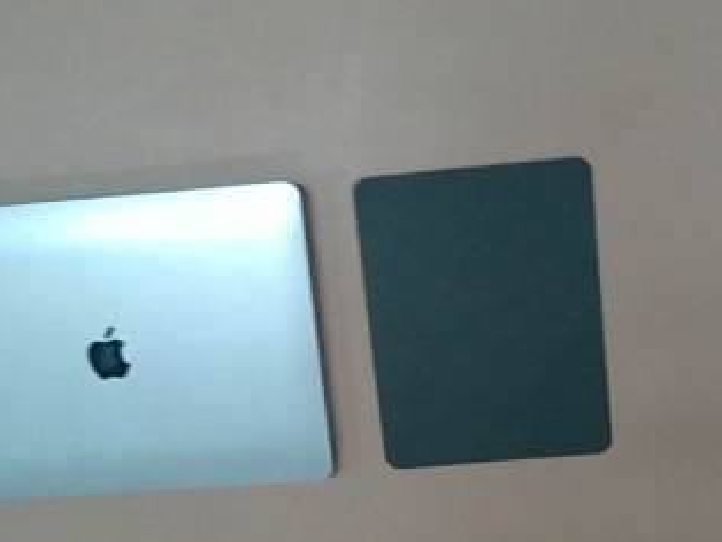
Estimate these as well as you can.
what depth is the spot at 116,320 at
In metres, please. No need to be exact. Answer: 0.66 m
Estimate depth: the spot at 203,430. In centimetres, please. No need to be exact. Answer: 66 cm
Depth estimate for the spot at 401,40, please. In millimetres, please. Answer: 614 mm
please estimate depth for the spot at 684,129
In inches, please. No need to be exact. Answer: 23 in
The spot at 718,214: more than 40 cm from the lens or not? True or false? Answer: true
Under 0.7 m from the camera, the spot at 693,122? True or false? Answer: true
